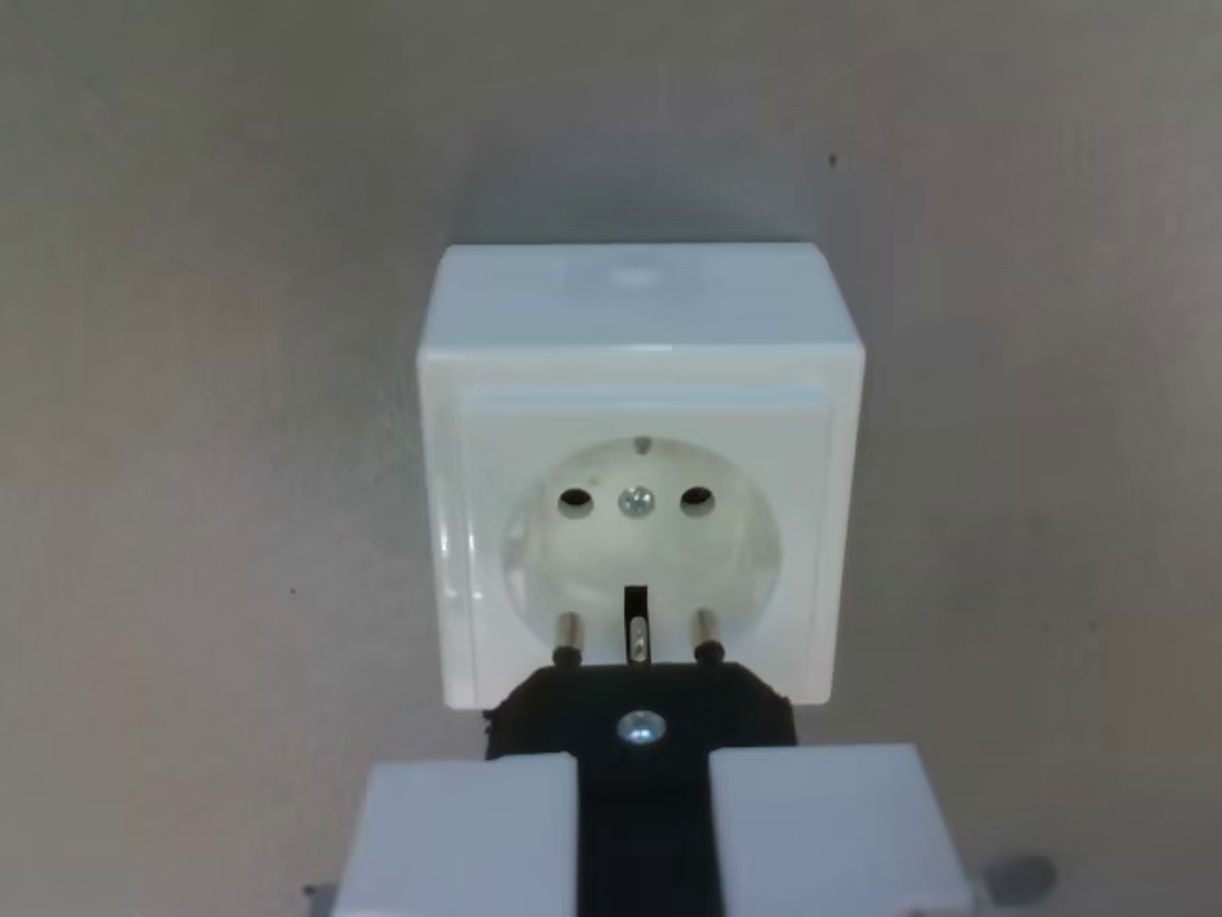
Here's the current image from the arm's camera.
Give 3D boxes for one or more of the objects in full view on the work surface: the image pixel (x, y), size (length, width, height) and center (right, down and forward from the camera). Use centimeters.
- white power socket: [678, 423], [5.8, 5.5, 5.7], [0.3, -0.1, 17.4] cm

